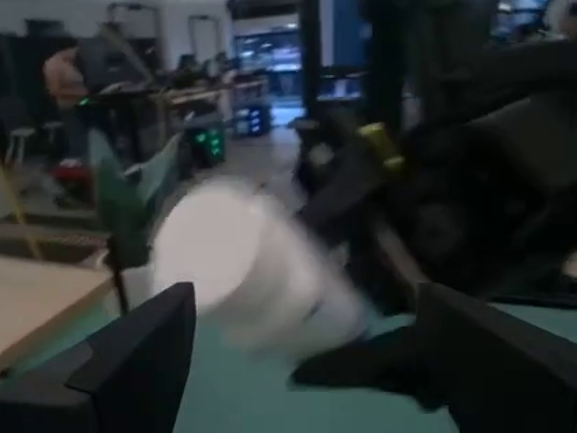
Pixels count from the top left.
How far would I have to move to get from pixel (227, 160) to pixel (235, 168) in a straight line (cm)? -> Somewhere around 32.0 centimeters.
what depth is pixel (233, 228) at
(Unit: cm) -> It's roughly 12.7 centimeters from the lens.
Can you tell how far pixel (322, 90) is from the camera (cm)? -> 111.7 centimeters, roughly.
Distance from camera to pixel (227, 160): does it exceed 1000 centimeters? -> nope
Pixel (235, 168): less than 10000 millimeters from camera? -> yep
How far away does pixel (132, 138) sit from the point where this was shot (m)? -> Looks like 4.470 meters.
